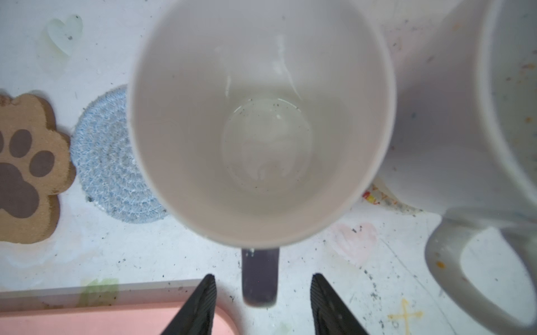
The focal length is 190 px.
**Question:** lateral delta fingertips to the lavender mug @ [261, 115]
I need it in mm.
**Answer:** Left by 3 mm.

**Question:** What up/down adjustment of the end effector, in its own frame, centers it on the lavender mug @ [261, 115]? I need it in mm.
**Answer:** Up by 63 mm.

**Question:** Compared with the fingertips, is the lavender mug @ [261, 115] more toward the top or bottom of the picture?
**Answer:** Top.

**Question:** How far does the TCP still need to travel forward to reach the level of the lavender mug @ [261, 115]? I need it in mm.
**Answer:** Approx. 78 mm.

